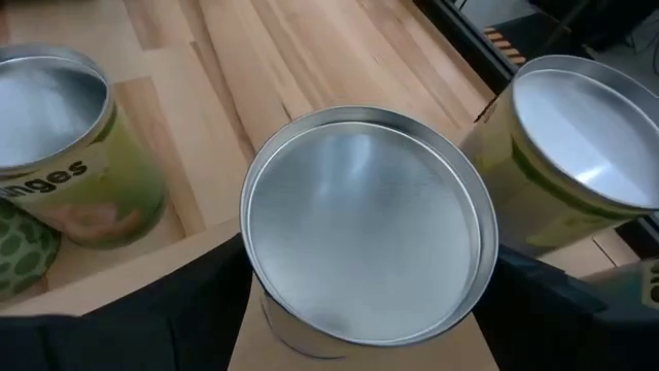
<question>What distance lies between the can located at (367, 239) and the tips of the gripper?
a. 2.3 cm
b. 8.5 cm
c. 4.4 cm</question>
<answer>a</answer>
